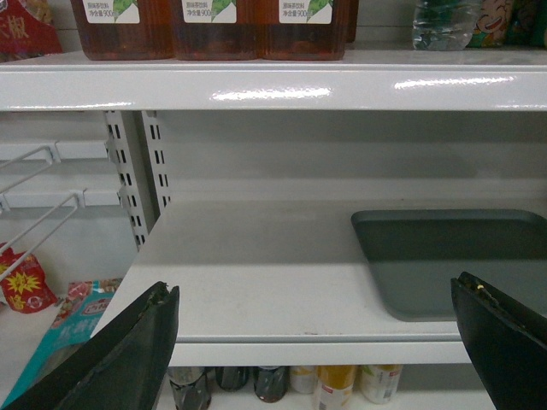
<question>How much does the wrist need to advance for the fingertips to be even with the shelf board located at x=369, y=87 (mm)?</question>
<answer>About 175 millimeters.</answer>
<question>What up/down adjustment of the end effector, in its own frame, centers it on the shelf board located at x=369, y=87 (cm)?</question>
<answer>2 centimeters up.</answer>
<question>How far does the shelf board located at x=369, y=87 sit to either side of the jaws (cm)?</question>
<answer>5 centimeters to the right.</answer>
